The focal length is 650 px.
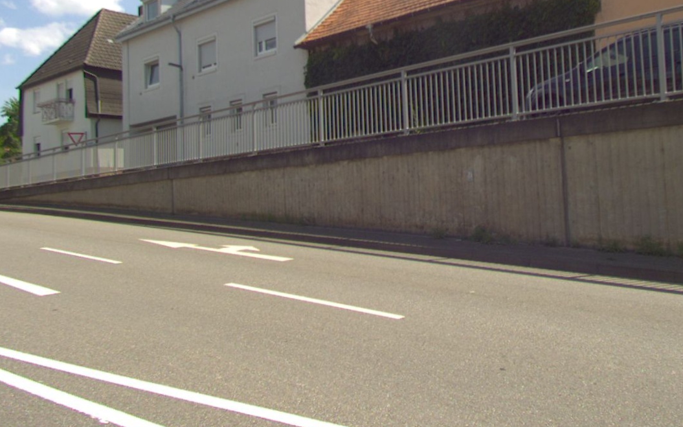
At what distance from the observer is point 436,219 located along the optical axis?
11.7m

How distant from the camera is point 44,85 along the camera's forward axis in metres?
39.3

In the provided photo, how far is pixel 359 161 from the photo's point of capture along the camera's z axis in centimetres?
1306

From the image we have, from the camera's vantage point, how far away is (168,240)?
1380 centimetres

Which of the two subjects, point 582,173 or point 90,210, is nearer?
point 582,173

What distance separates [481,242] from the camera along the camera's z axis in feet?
35.5

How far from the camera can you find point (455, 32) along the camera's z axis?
62.4ft

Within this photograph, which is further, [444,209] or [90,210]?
[90,210]

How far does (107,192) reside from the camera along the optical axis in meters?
21.3

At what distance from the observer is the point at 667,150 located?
8.65 metres

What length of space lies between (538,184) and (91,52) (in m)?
32.9

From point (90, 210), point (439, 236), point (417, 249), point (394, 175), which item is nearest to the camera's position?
point (417, 249)

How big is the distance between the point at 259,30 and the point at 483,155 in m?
17.3

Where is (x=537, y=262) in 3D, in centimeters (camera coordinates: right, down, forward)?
(276, 68, 900)

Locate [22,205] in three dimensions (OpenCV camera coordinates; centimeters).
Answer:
(-1256, -35, 2676)

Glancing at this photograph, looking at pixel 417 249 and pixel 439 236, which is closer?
pixel 417 249

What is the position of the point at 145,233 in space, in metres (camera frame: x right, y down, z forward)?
(-4.49, 0.42, 15.42)

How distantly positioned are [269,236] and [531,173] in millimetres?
5670

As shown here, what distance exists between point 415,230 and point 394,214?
62 centimetres

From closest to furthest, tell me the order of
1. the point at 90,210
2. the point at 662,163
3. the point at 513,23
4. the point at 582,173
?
the point at 662,163 < the point at 582,173 < the point at 513,23 < the point at 90,210

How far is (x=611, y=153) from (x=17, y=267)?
917cm

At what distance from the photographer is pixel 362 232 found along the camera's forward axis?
1301 centimetres

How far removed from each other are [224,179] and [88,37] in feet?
90.3
